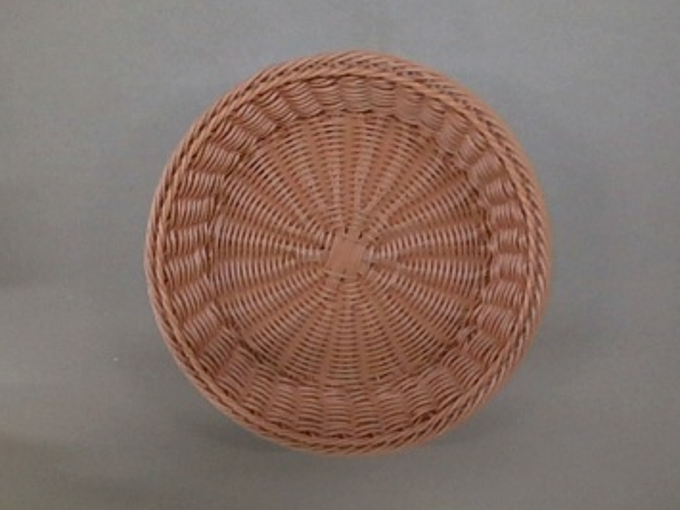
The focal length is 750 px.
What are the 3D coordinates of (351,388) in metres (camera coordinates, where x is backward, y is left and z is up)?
(-0.582, -0.009, -0.106)

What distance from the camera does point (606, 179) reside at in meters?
0.579

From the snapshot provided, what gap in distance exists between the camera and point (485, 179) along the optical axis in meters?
0.550

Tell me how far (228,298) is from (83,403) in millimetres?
156

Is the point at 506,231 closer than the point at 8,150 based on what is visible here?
Yes

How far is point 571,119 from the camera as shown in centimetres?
57.5

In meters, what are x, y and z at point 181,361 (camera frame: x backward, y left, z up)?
(-0.546, 0.118, -0.079)

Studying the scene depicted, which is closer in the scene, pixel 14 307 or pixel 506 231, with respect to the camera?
pixel 506 231

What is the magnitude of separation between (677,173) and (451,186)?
0.177 meters

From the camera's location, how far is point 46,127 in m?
0.586

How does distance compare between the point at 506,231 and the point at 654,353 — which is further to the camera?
the point at 654,353

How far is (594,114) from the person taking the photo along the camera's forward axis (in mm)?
574

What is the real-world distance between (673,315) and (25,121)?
0.534m

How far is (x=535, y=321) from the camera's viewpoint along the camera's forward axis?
0.533 m

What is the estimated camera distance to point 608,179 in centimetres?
57.9

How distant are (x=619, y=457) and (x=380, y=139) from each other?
0.324 m

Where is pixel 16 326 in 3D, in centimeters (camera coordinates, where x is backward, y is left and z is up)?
(-60.3, 26.5, -5.9)

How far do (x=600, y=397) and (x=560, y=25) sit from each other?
293 mm

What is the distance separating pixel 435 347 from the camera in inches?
22.82

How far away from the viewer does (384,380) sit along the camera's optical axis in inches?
22.92

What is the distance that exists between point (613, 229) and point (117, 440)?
0.437 meters
